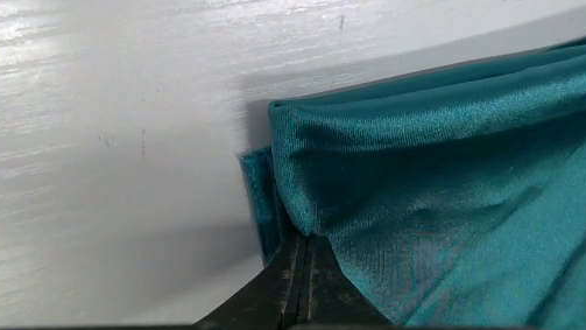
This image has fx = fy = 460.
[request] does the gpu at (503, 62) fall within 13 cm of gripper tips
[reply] no gpu visible
[request] If the gripper were to line up with the teal napkin at (474, 196), would it shift left or right?
[reply] right
